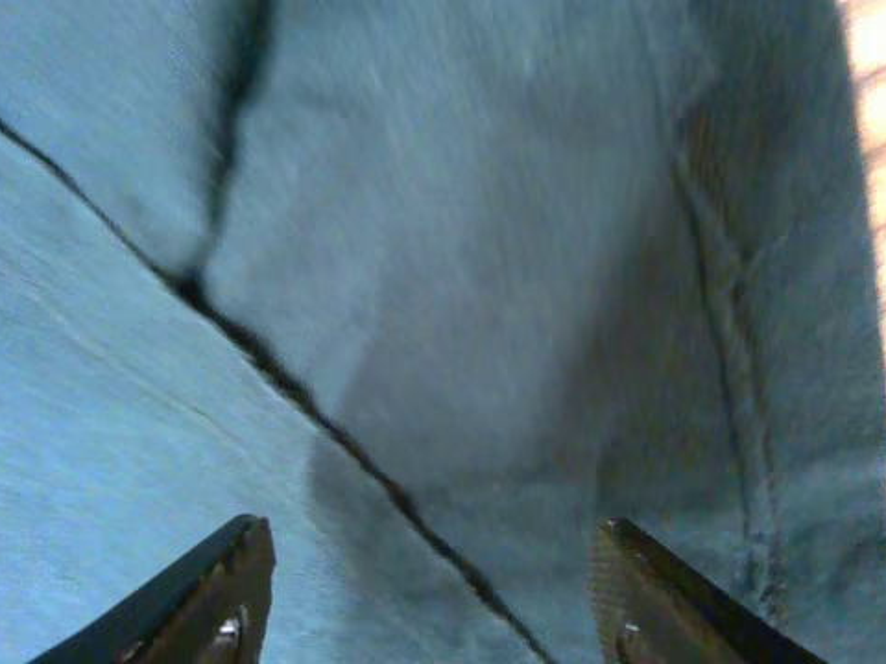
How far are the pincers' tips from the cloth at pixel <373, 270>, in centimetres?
approx. 4.6 centimetres

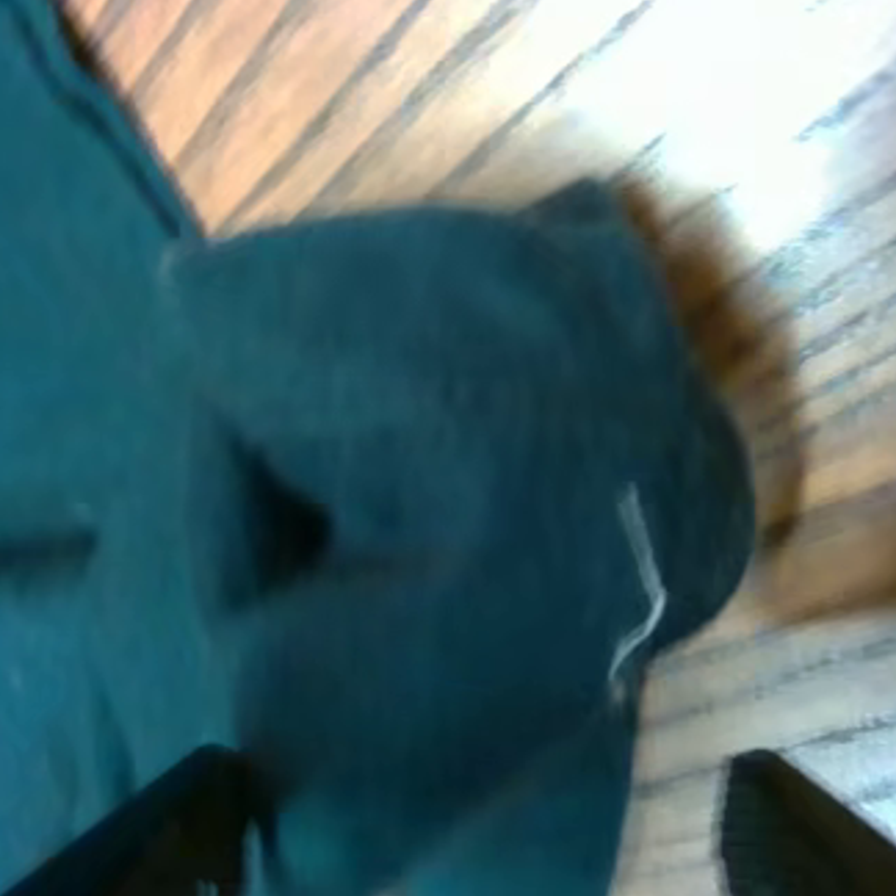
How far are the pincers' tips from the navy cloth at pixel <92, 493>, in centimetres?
approx. 8.8 centimetres

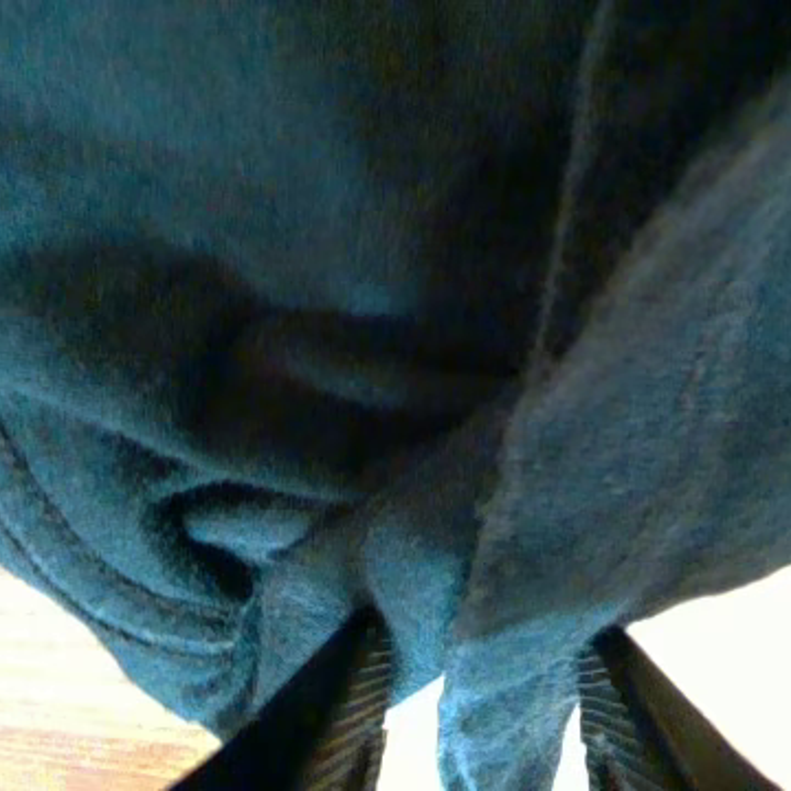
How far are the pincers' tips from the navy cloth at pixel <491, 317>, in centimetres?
approx. 4.5 centimetres

